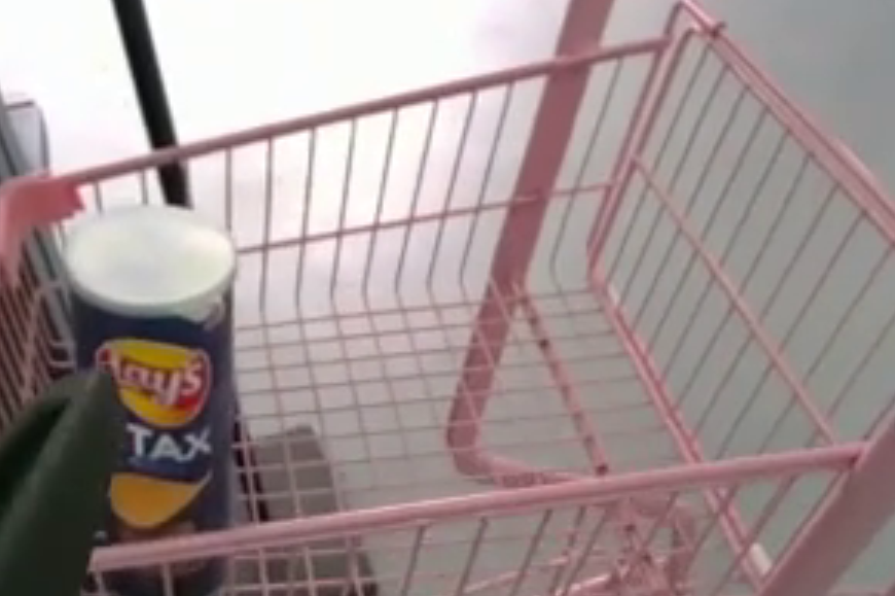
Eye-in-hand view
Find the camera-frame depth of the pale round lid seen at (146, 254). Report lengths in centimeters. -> 40.5
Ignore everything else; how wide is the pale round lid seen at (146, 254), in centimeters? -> 6.7
